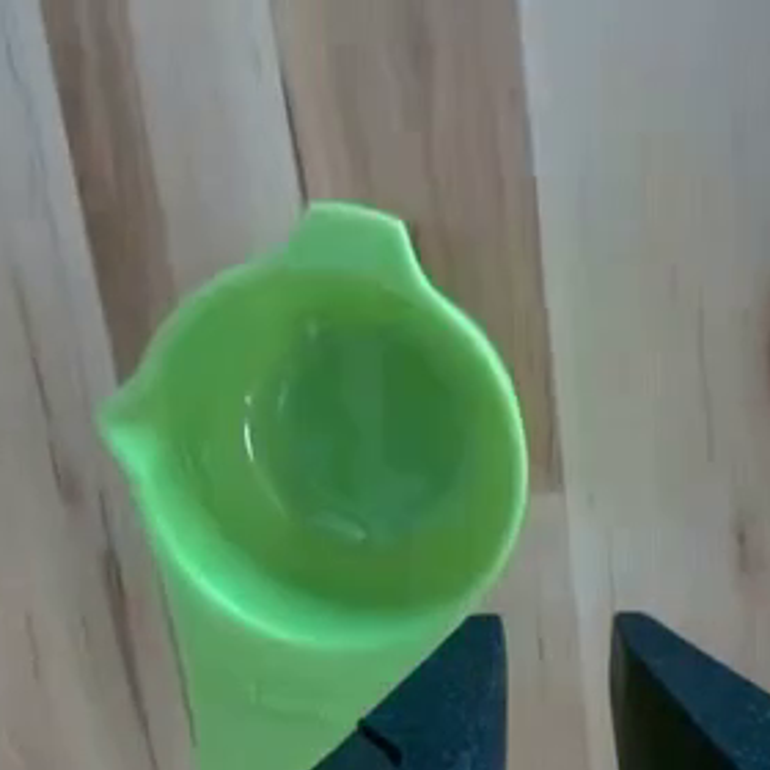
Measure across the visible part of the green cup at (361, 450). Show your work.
Physical size ≈ 7.1 cm
Edges: (166, 596), (495, 352)
Apparent size = √((495 − 166)² + (596 − 352)²) = 410 px
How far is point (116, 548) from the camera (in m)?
0.190
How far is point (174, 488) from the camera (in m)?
0.155
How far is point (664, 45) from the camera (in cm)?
15.1
